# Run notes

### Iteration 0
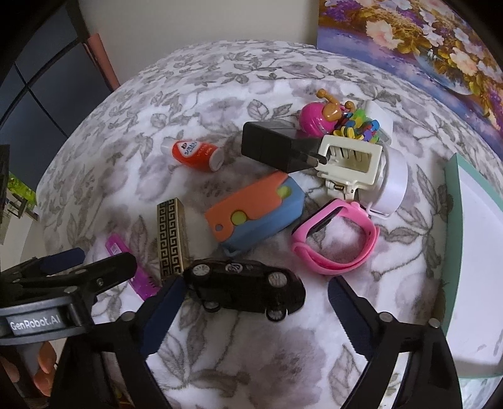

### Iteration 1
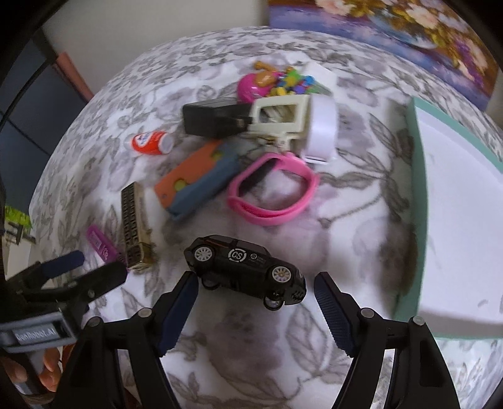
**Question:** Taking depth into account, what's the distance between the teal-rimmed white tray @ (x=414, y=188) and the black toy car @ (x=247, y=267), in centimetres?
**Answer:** 14.8 centimetres

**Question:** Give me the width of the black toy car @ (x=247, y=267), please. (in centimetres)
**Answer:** 2.9 centimetres

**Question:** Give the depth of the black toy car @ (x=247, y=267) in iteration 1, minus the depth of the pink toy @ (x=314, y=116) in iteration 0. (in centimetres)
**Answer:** -5.2 centimetres

